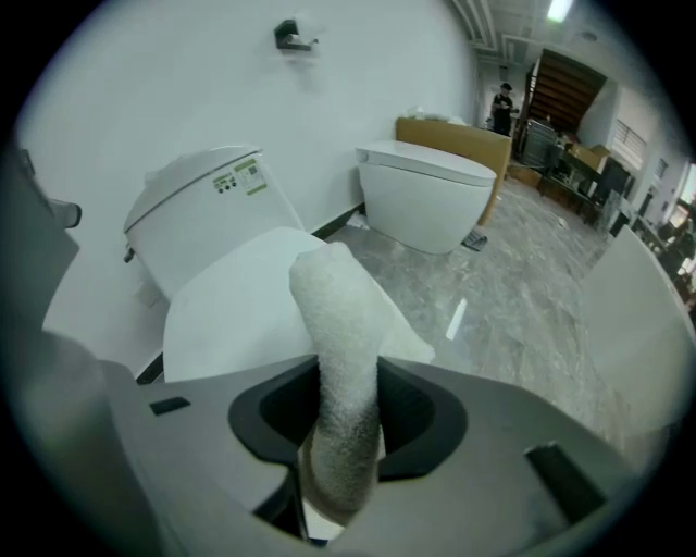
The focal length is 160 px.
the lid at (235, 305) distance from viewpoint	22.0cm
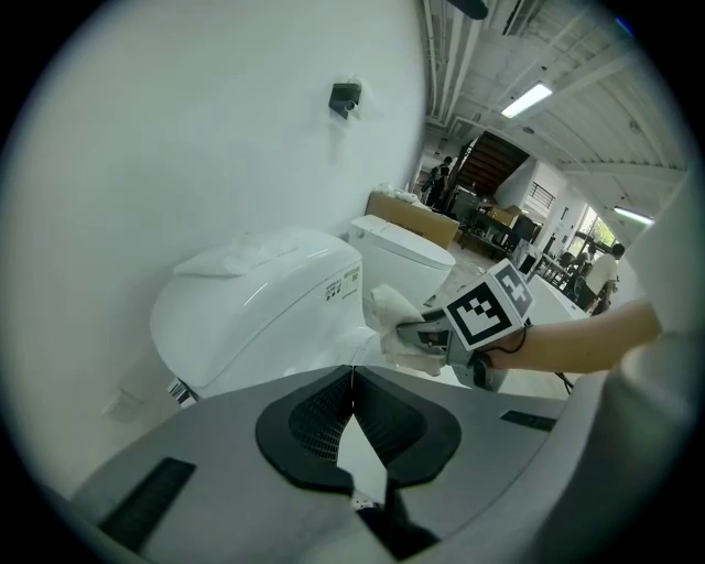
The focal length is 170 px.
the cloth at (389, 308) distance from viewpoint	27.7cm
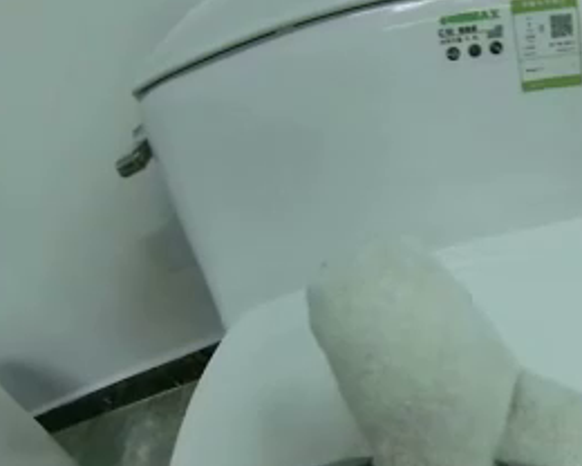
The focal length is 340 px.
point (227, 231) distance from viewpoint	30.5cm
